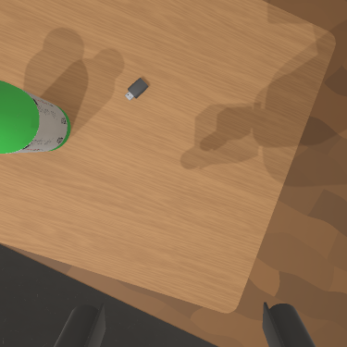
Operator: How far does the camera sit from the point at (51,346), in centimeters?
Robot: approx. 64.4 cm
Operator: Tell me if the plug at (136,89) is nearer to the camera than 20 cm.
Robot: no
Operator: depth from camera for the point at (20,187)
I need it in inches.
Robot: approx. 12.8 in
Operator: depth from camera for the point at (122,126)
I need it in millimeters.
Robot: approx. 331 mm
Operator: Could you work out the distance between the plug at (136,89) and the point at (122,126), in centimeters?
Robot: approx. 4.4 cm
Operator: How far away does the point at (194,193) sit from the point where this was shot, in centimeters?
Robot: approx. 34.5 cm
